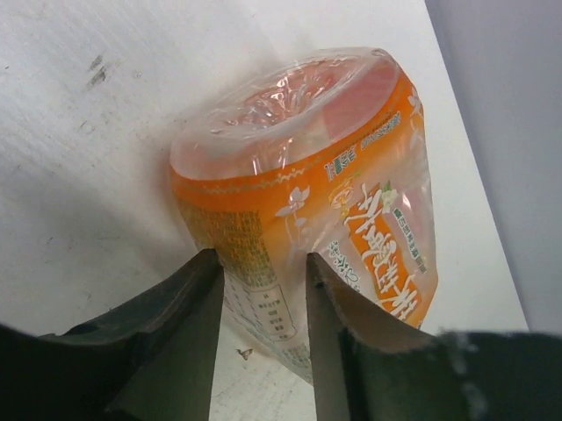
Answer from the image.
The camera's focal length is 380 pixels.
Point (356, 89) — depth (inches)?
Looks like 5.2 in.
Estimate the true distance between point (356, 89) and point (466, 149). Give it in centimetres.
Close to 29.1 cm.
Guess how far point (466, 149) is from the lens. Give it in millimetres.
I'd say 376 mm.
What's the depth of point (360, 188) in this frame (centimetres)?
It's roughly 14.0 cm from the lens.
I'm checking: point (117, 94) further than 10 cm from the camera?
Yep
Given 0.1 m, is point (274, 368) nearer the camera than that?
Nope
